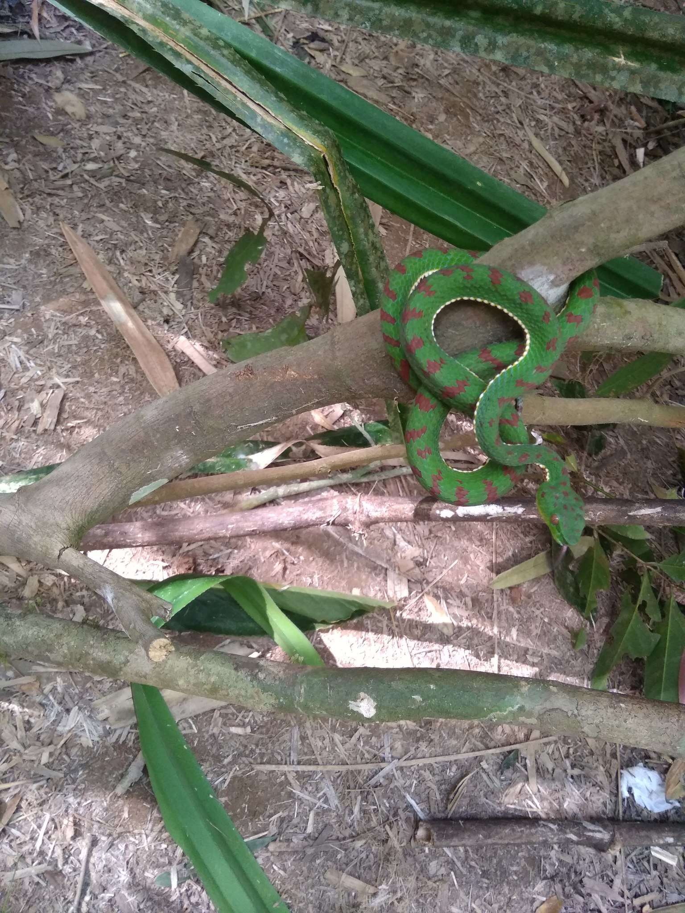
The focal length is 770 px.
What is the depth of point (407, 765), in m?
0.582
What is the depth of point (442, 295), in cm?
39.5
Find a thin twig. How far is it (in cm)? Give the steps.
Location: (411, 761)
Opposite edges: (255, 769), (554, 738)
Span in pixels = sqrt((554 - 255)^2 + (769 - 738)^2) = 301 px
True span: about 23.0 cm
Distance from the camera = focal length * true span / span in pixels = 770 * 23.0 / 301 = 58.8 cm
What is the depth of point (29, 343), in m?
0.584
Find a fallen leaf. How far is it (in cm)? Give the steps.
Location: (124, 317)
Opposite edges: (62, 222), (172, 390)
Span in pixels = sqrt((172 - 62)^2 + (390 - 222)^2) = 201 px
True span: about 15.6 cm
Distance from the camera = focal length * true span / span in pixels = 770 * 15.6 / 201 = 59.8 cm
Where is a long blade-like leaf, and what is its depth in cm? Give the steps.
Location: (236, 622)
Opposite edges: (137, 581), (389, 607)
Span in pixels = sqrt((389 - 137)^2 + (607 - 581)^2) = 253 px
True span: about 17.5 cm
Distance from the camera = focal length * true span / span in pixels = 770 * 17.5 / 253 = 53.3 cm
